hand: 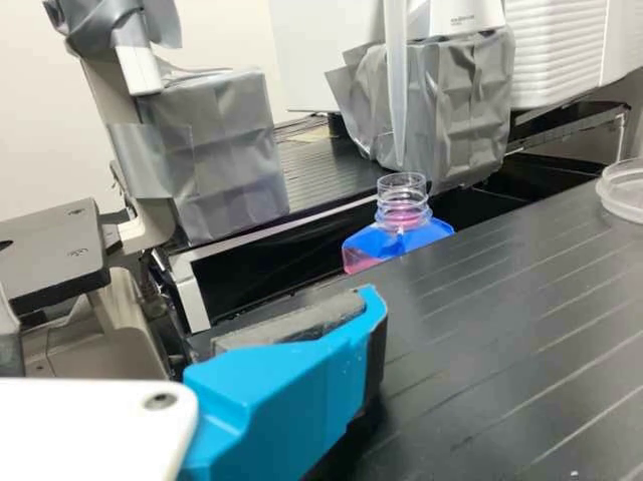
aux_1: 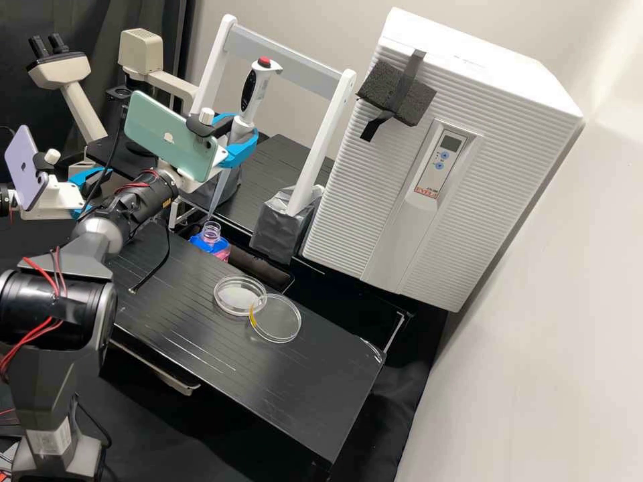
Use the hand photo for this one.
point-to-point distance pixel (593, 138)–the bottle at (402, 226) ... 476 millimetres
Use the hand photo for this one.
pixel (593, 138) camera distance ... 620 millimetres
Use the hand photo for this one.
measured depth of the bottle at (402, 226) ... 299 millimetres
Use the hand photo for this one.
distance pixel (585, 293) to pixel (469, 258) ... 63 millimetres
